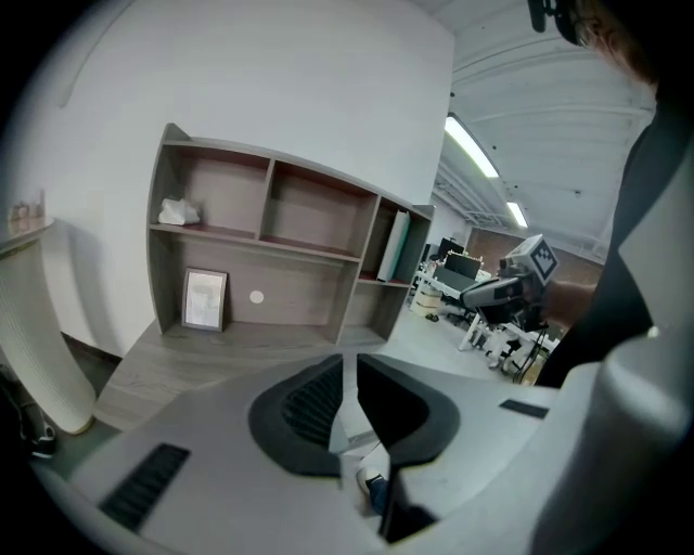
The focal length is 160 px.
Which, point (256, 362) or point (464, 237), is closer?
point (256, 362)

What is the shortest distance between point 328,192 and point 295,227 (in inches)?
6.43

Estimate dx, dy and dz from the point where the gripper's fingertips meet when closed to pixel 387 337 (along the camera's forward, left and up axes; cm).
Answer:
(59.7, -16.8, -22.7)

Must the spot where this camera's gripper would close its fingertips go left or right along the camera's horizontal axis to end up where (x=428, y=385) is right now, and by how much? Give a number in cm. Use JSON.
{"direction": "right", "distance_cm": 2.9}

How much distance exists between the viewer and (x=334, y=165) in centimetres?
49.0

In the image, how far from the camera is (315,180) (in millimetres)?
462

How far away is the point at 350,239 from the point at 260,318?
1.511 feet

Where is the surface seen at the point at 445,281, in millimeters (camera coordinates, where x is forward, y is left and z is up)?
(2492, -1601, -82)

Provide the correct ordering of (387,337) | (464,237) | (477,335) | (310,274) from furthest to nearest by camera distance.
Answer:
1. (464,237)
2. (477,335)
3. (387,337)
4. (310,274)

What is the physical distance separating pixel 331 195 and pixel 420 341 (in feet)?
7.332

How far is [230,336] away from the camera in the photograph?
0.461 metres

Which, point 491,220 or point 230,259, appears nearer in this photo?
point 230,259

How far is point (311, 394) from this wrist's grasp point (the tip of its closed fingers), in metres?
0.046

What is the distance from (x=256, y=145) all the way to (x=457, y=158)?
3028 millimetres

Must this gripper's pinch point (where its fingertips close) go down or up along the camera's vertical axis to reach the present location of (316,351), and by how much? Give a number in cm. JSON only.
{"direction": "down", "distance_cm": 21.1}

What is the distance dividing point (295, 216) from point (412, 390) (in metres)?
0.554

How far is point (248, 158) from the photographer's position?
32.8 centimetres

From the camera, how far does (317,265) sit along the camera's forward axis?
0.597 m

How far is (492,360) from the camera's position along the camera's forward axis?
193.8 centimetres

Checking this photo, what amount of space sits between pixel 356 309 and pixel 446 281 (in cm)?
234.6

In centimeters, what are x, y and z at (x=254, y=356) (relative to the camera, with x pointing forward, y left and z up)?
(43.0, 29.1, -24.5)

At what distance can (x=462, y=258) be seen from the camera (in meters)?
2.279

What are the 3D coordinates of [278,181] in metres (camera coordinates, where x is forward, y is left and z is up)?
(0.446, 0.222, 0.298)

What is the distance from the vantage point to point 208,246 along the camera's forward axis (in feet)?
1.387

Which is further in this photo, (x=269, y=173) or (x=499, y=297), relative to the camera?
(x=269, y=173)

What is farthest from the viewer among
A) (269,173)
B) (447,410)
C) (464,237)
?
(464,237)

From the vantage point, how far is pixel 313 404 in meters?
0.076
